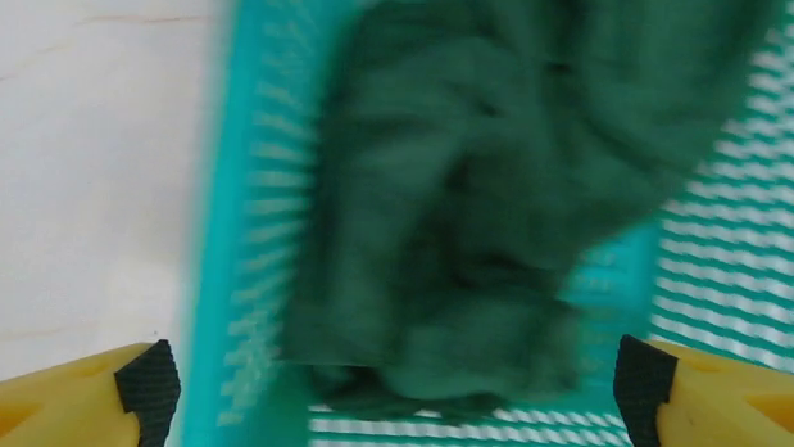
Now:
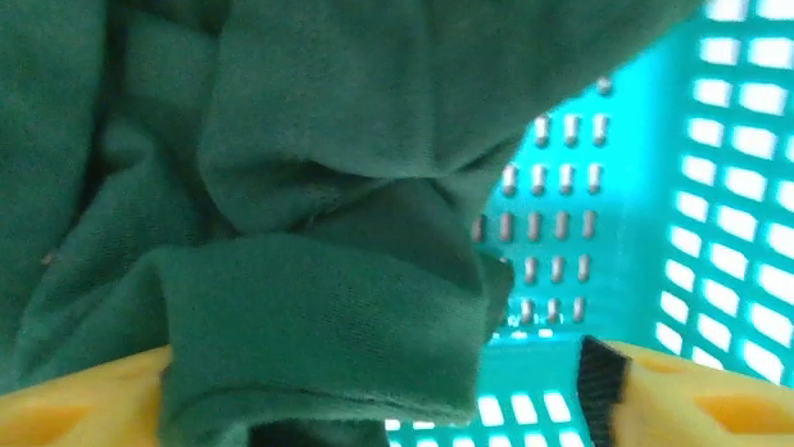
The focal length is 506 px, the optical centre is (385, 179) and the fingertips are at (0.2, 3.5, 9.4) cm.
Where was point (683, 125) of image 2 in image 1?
[656, 261]
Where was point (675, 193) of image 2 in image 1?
[653, 296]
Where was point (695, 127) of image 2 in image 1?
[662, 263]
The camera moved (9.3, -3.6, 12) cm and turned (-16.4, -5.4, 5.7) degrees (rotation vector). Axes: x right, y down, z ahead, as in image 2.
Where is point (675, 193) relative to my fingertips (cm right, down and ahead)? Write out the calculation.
Same point in image 1: (653, 296)
Lens distortion: small
With the camera's turn undone = (653, 296) rotated by (16.4, 5.4, -5.7) degrees = (716, 121)
Disparity in y = 121 - 193 = -72 px
Pixels from centre = 121 - 179 = -58 px
Depth = (focal length * move down - pixels from centre * move ahead) / disparity = (506 * (-3.6) - (-58) * 12) / (-72) = (-1821.6 - (-696)) / (-72) = -1125.6 / (-72) = 15.6 cm
Right of the camera = (x - centre x) * depth / focal length = (675 - 385) * 15.6 / 506 = 8.9 cm
Down from the camera = (y - centre y) * depth / focal length = (193 - 179) * 15.6 / 506 = 0.4 cm
From the fingertips = (right, down, depth) - fingertips = (8.9, 0.4, 15.6) - (0.2, 3.5, 9.4) = (8.7, -3.1, 6.2) cm
If I closed now, would that point be between the fingertips? no
